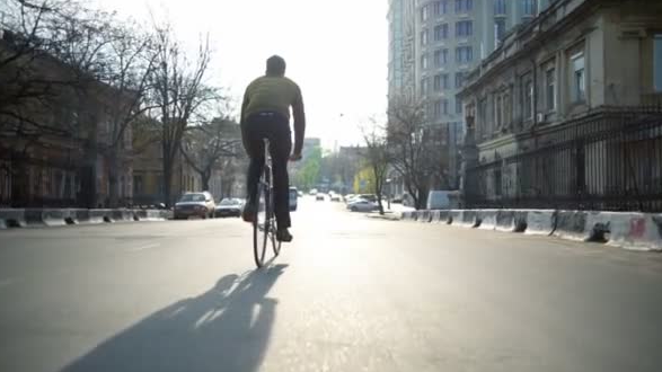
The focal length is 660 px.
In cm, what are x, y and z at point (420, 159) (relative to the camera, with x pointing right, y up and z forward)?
(629, 187, 4647)

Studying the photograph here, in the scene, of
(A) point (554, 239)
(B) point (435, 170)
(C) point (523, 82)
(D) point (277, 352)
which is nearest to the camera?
(D) point (277, 352)

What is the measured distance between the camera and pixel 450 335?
3916mm

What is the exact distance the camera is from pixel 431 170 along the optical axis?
156 ft

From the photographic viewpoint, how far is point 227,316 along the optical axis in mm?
4369

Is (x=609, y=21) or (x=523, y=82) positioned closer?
(x=609, y=21)

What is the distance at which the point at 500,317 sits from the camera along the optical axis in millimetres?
4441

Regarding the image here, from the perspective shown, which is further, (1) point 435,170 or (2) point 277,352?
(1) point 435,170

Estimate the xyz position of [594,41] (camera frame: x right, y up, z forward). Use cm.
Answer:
(1102, 605, 2748)

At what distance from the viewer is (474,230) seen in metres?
17.6

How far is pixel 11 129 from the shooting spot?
2754 cm

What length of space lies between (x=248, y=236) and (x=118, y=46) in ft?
81.0

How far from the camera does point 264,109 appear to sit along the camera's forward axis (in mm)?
6632

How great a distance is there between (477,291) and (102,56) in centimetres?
2696

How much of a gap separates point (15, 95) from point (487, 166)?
17.4 m

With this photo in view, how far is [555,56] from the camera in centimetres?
3200

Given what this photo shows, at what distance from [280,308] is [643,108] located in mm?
22983

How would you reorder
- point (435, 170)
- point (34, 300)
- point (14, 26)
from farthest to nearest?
point (435, 170) > point (14, 26) > point (34, 300)

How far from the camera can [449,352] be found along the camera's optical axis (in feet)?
11.6

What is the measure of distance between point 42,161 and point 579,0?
22737mm

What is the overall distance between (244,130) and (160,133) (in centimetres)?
4369

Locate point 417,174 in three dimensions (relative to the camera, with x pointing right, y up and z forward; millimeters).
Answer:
(6087, 829, 46123)

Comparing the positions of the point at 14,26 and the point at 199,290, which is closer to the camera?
the point at 199,290
